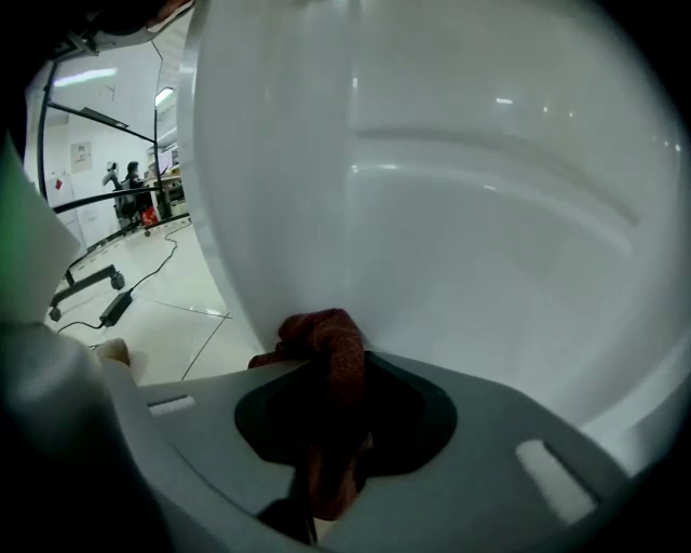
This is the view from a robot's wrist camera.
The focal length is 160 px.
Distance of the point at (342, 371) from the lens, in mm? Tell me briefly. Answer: Maybe 86 millimetres.
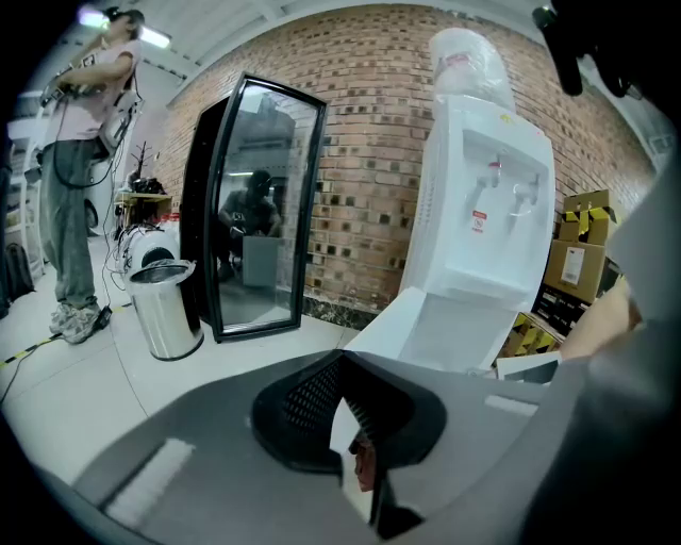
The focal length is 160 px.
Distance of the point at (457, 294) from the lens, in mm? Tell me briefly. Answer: Maybe 277 millimetres.
